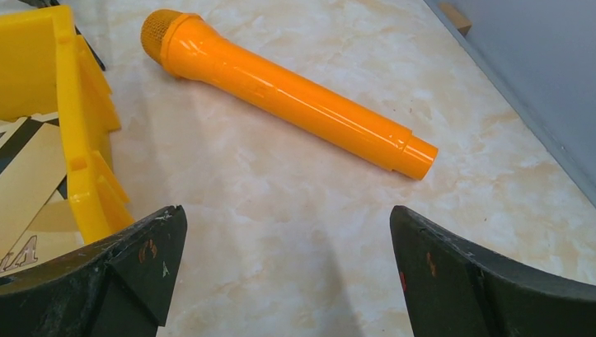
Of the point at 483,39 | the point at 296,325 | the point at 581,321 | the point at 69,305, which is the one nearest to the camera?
the point at 581,321

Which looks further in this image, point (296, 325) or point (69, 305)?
point (296, 325)

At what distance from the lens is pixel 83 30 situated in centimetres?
31.8

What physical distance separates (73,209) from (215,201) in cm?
9.5

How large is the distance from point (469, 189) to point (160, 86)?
0.811 ft

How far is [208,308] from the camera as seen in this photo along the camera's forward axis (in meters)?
0.197

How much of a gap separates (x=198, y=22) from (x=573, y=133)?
0.319 meters

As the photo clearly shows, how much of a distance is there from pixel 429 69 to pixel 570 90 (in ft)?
0.376

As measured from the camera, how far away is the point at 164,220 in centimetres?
12.5

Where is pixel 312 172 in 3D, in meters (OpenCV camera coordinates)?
(0.010, 0.003, 0.249)

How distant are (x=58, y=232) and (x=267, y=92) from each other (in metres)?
0.153

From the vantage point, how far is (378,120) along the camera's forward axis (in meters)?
0.239

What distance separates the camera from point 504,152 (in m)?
0.268

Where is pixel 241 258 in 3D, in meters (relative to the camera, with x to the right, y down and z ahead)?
(-0.034, 0.054, 0.213)

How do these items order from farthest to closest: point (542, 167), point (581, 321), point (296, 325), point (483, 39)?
point (483, 39) → point (542, 167) → point (296, 325) → point (581, 321)

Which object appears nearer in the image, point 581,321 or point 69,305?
point 581,321

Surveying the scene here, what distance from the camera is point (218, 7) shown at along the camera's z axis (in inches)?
13.75

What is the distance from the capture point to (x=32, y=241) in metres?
0.190

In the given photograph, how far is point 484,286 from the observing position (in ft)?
0.256

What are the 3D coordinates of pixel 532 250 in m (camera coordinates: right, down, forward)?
(0.149, 0.052, 0.226)

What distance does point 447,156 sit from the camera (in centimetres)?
26.3

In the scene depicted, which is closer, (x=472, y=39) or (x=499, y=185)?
(x=499, y=185)

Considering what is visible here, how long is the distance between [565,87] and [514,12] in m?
0.086
